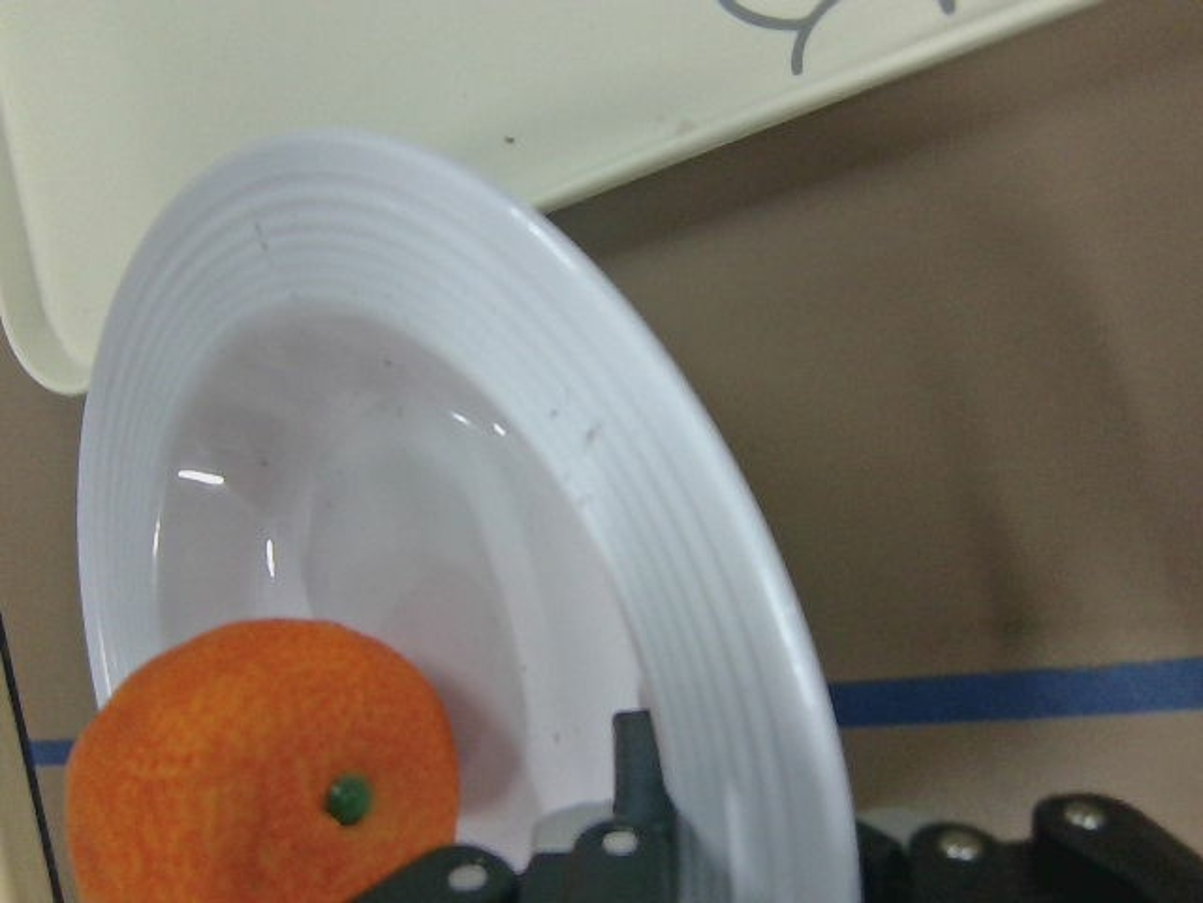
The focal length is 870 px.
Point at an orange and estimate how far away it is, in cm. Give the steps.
Position in the image: (218, 776)
Edges: (70, 760), (455, 760)
Size in pixels = 455 - 70 = 385 px
Real size: about 7.0 cm
Distance = focal length * real size / size in pixels = 870 * 7.0 / 385 = 15.8 cm
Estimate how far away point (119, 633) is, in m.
0.227
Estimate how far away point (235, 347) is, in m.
0.182
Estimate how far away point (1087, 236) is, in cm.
16.0
